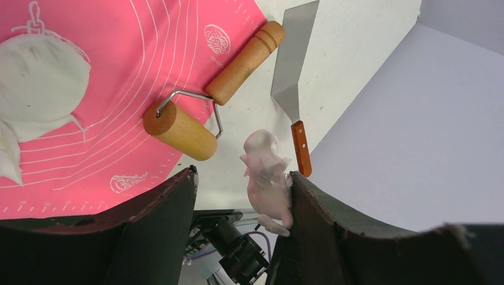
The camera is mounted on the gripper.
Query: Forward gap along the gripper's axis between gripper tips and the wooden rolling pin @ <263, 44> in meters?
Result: Looks like 0.196 m.
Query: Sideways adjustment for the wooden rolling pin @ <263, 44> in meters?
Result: Roughly 0.018 m to the right for the wooden rolling pin @ <263, 44>.
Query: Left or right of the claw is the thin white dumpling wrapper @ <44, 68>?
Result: I'd say left.
